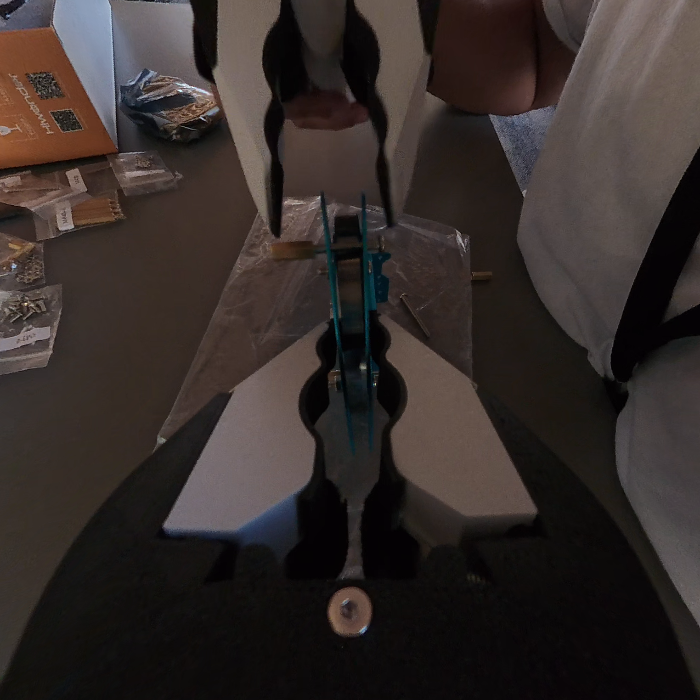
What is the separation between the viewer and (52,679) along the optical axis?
4.7 cm

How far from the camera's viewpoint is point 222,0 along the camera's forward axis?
14.4 centimetres

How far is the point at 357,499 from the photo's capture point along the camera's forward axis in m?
0.195

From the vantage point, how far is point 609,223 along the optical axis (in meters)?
0.197

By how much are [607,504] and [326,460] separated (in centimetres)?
15.7

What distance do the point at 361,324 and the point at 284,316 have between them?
5.32 inches

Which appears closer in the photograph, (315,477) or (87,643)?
(87,643)

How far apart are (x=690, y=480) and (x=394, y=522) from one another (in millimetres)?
134

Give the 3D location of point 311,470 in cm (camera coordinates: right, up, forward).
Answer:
(-0.7, -2.4, 7.4)

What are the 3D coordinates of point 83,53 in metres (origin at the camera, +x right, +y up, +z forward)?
(-0.217, 0.241, 0.312)

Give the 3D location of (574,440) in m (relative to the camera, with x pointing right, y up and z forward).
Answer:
(0.135, -0.054, 0.217)

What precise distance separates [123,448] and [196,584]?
0.180 meters

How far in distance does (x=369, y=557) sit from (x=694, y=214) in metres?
0.204

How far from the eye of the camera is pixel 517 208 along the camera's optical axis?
0.323 metres

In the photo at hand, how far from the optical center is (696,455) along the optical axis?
155 millimetres

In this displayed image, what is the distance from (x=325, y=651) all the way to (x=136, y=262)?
290 millimetres

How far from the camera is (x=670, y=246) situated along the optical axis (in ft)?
0.506

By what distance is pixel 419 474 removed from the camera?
0.073m

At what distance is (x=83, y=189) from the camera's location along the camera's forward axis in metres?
0.303
